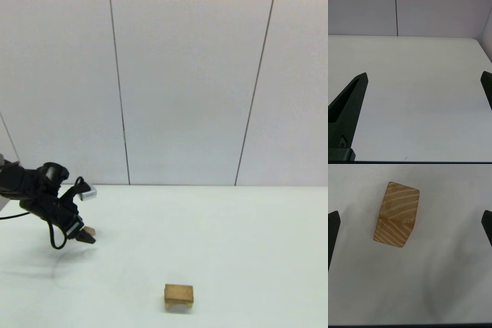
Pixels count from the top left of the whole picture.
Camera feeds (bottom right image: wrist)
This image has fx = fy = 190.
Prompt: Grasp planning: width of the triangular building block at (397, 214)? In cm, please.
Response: 2.5

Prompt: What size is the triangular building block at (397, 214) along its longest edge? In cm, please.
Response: 4.8

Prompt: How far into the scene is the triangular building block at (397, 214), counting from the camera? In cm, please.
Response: 12.9

